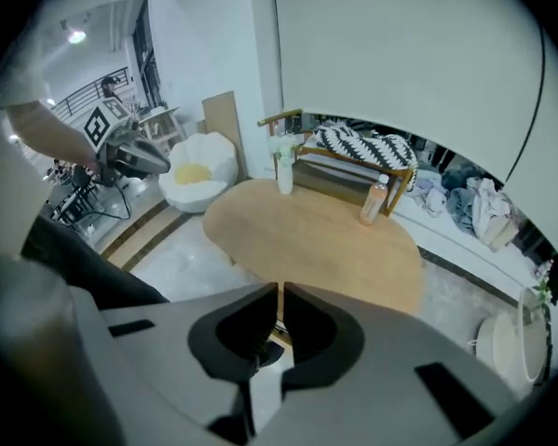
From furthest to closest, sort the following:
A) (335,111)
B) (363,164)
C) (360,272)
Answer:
(335,111)
(363,164)
(360,272)

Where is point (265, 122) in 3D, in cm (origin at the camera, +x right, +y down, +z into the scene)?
(-6.7, -49.3, 59.7)

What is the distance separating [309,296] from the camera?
8.4cm

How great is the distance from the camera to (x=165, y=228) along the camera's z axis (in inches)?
45.27

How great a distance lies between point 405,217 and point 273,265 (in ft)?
3.054

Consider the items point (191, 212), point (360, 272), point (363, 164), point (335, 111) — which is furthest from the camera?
point (191, 212)

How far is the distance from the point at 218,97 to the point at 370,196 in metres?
1.612

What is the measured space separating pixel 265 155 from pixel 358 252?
1.140 metres

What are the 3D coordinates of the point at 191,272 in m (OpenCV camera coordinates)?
(-0.675, 0.387, 0.971)

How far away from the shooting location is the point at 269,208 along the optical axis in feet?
2.198

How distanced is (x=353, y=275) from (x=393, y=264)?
0.169 meters

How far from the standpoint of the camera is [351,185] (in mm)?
798

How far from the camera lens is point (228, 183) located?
1264mm

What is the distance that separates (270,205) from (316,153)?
0.328 metres

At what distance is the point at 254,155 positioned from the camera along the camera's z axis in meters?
1.314

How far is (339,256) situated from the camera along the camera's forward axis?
47.2cm

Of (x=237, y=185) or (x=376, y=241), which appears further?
(x=237, y=185)

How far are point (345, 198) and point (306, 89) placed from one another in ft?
2.868

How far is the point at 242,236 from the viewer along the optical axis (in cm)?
57.0

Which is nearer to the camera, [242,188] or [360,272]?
[360,272]

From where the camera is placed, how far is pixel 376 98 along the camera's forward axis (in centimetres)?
56.2

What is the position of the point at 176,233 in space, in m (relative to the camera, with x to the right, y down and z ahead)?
(-1.010, 0.112, 1.224)

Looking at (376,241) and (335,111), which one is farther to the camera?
(335,111)
